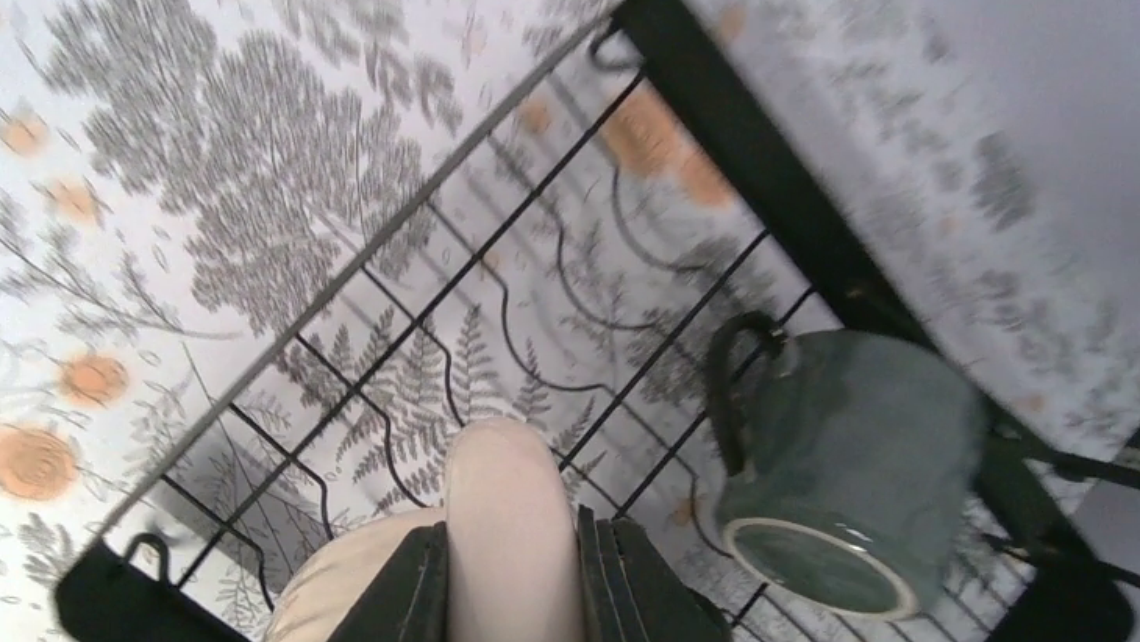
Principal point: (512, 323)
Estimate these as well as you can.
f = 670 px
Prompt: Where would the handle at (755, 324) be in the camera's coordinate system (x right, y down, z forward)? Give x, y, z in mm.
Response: (103, 0, 283)

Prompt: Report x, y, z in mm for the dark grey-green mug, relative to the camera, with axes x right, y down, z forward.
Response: (127, 42, 250)

